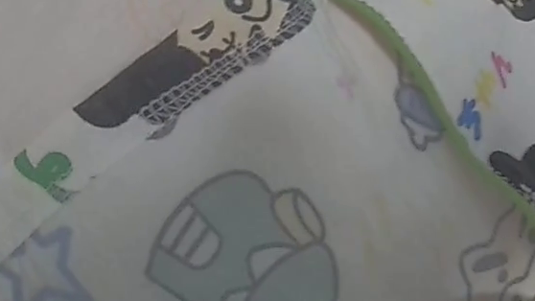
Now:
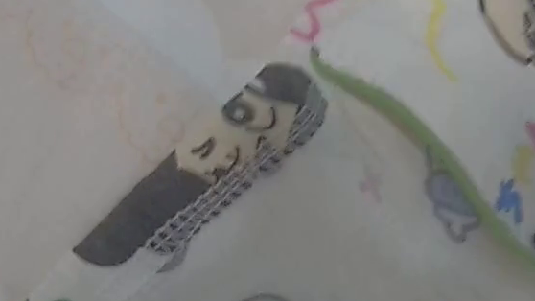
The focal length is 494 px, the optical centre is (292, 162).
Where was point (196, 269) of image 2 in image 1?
[182, 140]
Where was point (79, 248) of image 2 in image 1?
[78, 108]
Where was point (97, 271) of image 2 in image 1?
[92, 131]
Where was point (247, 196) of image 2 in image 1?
[236, 80]
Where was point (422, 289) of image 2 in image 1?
[384, 186]
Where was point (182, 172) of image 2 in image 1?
[181, 49]
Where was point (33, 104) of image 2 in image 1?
out of view
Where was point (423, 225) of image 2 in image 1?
[390, 129]
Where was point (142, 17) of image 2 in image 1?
out of view
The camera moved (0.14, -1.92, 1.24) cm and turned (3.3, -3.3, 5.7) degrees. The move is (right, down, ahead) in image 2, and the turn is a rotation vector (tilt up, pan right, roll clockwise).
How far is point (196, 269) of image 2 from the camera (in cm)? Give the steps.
Same point in image 1: (182, 140)
Lens distortion: small
Corrected for the turn = (182, 140) rotated by (-3.3, 3.3, -5.7) degrees = (211, 178)
Disparity in y = 178 - 269 = -91 px
Pixels from centre = 178 - 162 = 16 px
Depth = (focal length * move down - pixels from centre * move ahead) / disparity = (494 * (-1.92) - 16 * 1.24) / (-91) = (-948.48 - 19.84) / (-91) = -968.32 / (-91) = 10.6 cm
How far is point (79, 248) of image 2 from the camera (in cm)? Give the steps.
Same point in image 1: (78, 108)
Lens distortion: too large to triangulate
Estimated depth ≈ 9.7 cm
